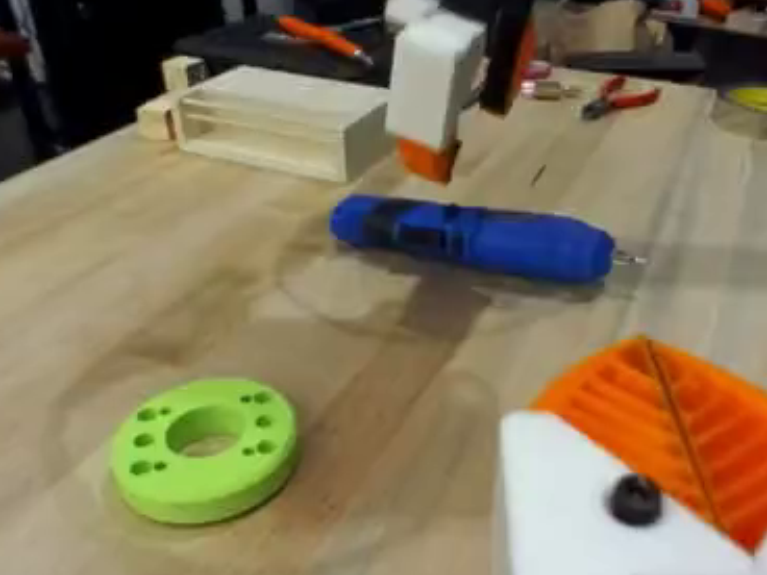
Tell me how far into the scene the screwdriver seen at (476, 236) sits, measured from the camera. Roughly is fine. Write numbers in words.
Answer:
twenty-one inches
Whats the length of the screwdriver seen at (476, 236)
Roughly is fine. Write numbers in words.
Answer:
eight inches
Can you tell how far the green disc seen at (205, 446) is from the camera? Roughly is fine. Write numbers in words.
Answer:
fifteen inches
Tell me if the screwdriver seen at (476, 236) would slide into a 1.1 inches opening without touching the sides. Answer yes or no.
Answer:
no
